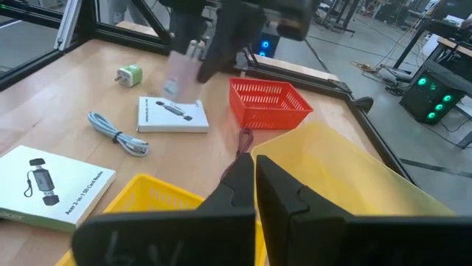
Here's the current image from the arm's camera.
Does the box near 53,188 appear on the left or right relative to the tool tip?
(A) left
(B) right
A
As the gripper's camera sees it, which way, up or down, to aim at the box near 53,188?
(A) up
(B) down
B
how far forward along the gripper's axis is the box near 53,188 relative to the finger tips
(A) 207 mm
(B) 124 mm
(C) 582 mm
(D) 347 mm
B
